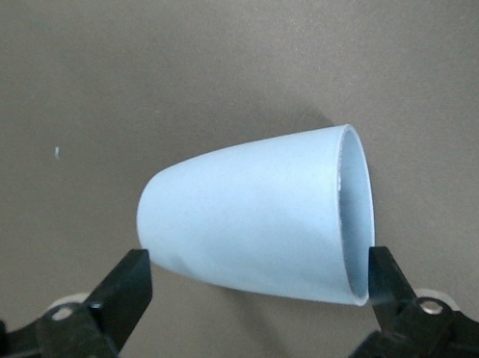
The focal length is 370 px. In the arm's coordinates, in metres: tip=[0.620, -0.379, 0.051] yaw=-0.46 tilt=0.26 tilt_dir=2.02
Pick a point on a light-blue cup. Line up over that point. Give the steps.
Light-blue cup: pixel (252, 218)
Going straight down, the gripper lands at: (260, 272)
Error right in the image ≈ 0.001 m
Error up in the image ≈ 0.026 m
Image right, in the arm's axes = (cos(yaw), sin(yaw)) = (cos(-0.46), sin(-0.46)) = (0.896, -0.444)
Image up, in the arm's axes = (-sin(yaw), cos(yaw)) = (0.444, 0.896)
Move = error right × image right + error up × image up = 0.001 × (0.896, -0.444) + 0.026 × (0.444, 0.896) = (0.012, 0.023) m
New position = tip + move = (0.620, -0.379) + (0.012, 0.023) = (0.632, -0.356) m
Length of the move = √(0.012² + 0.023²) = 0.026 m
Lined up to begin with (within 0.02 m)? 0.026 ≥ 0.02, so no
